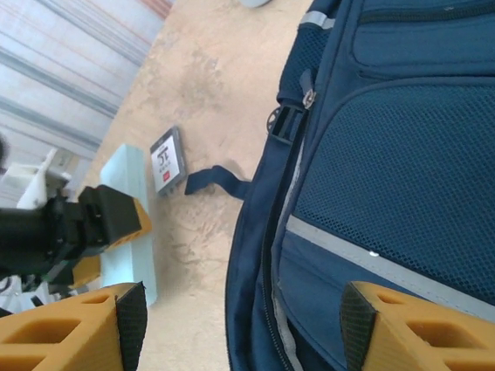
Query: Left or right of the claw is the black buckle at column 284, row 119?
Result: right
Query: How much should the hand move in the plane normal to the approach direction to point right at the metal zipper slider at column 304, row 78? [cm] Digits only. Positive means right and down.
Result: 4.4, -2.5
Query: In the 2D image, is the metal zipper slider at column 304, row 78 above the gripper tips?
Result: yes
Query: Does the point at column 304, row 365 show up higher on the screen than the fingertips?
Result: no
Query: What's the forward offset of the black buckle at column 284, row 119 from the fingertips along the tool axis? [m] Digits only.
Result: 0.201
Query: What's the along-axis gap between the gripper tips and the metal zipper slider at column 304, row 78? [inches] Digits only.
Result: 7.8
